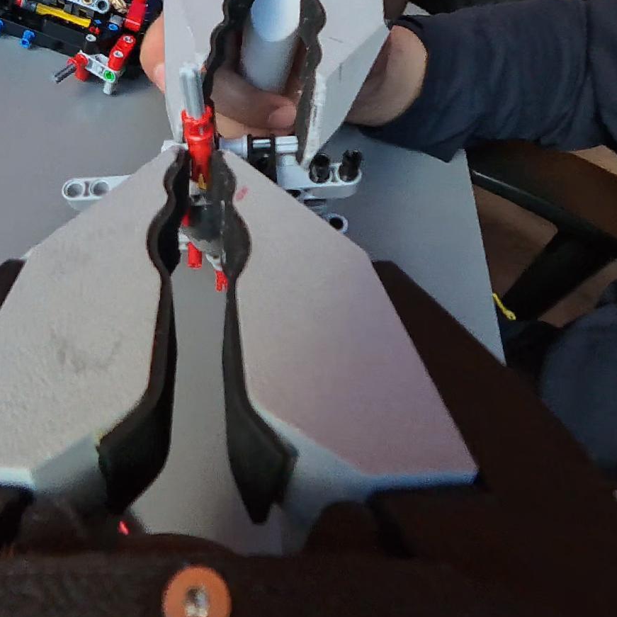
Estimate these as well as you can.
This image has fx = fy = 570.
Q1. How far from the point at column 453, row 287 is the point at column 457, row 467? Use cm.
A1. My estimate is 27.3 centimeters.

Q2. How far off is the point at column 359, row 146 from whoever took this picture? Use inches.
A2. Depth: 14.2 inches.

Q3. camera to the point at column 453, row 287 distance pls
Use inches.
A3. Maybe 13.3 inches.

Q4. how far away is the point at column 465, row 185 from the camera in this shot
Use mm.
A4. Roughly 400 millimeters.

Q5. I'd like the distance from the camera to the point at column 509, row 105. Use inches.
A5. It's 15.3 inches away.

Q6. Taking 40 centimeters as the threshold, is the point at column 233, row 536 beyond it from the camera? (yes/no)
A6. no

